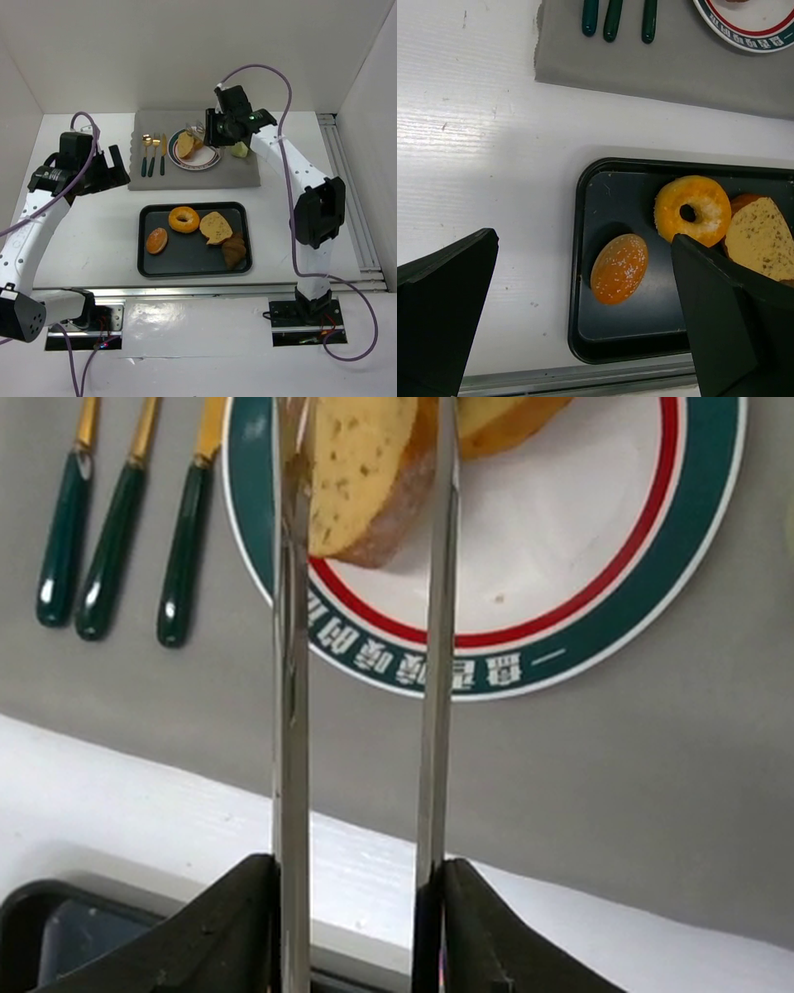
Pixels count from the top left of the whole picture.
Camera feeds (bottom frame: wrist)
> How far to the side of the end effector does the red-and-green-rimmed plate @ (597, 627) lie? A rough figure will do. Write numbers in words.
Eighty-five millimetres to the right
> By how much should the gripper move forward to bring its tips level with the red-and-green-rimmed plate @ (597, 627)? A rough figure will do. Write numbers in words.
One hundred forty-nine millimetres
